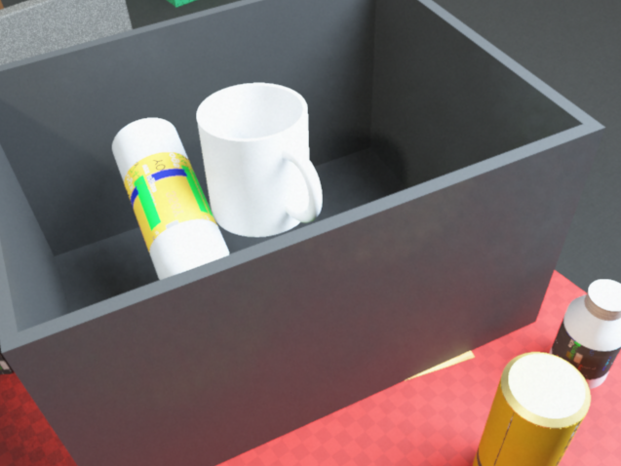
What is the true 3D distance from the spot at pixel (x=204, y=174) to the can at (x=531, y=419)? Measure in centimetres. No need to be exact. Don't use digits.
Forty-three centimetres.
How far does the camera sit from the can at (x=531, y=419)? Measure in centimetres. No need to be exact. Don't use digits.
Forty centimetres.
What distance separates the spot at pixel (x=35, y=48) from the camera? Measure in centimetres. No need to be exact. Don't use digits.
One hundred ninety-eight centimetres.
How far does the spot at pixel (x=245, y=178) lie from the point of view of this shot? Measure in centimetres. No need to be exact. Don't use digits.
Forty-nine centimetres.
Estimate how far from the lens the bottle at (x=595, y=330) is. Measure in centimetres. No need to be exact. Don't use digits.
Fifty-one centimetres.
